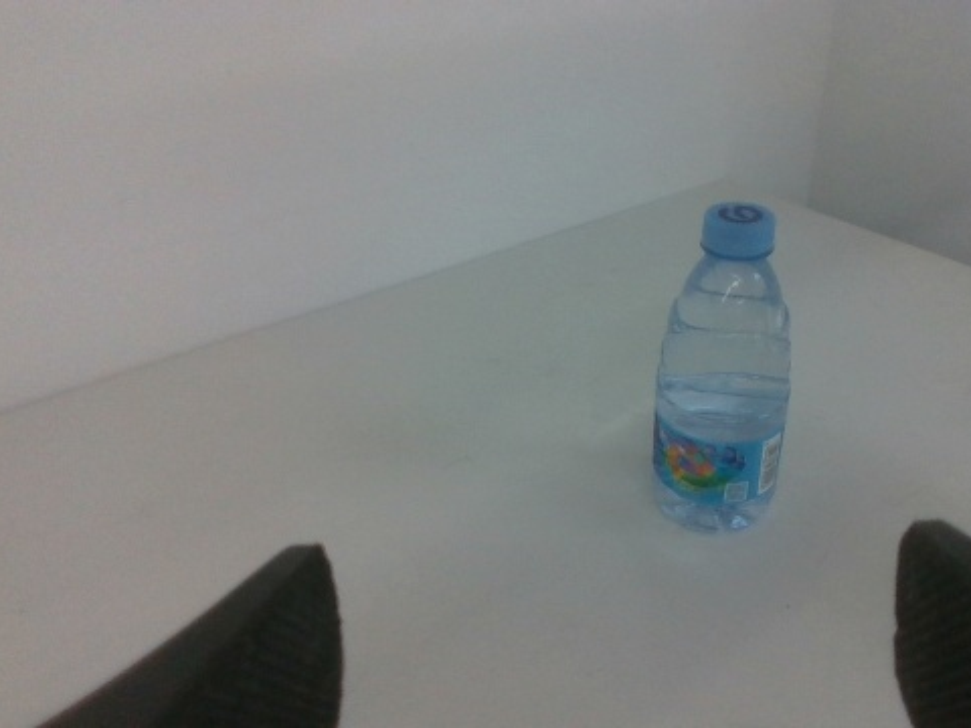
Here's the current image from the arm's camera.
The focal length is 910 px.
how much further forward from the gripper tips to the bottle
Answer in inches. Round it. Leave out the unit.
12
Could you work out how far sideways the hand must move to line up with the bottle (inches)? Round it. Leave out the unit. Positive means right.
2
